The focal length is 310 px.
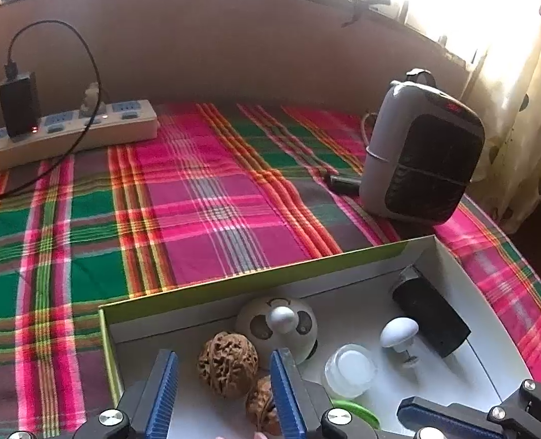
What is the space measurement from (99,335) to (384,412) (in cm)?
16.5

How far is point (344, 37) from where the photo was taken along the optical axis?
47.7cm

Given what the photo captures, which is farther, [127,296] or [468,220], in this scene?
[468,220]

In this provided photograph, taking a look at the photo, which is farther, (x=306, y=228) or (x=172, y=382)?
(x=306, y=228)

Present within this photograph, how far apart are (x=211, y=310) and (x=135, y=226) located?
9.8cm

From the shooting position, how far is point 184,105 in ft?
1.39

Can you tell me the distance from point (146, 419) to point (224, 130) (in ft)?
1.16

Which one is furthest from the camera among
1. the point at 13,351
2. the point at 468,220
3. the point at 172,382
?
the point at 468,220

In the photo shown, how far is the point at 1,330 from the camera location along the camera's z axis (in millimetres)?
123

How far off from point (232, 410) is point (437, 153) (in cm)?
25.1

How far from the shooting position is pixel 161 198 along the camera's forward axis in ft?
0.79

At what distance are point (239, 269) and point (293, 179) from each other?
0.446 ft

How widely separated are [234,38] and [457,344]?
1.536 feet

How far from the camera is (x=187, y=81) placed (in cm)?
43.7

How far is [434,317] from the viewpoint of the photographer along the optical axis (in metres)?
0.18

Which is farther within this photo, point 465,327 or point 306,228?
point 306,228

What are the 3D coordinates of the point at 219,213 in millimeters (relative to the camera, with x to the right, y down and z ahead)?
(-39, -5, 241)

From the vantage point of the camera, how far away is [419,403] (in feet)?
0.35

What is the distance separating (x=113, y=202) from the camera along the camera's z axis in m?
0.23

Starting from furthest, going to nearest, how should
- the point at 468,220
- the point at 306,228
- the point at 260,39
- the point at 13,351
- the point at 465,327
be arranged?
the point at 260,39 > the point at 468,220 > the point at 306,228 > the point at 465,327 > the point at 13,351

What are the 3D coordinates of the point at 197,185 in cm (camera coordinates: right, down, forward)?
(-6.2, -3.0, 26.6)

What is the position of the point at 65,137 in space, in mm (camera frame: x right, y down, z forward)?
(-203, -95, 265)

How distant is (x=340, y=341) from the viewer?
6.82 inches
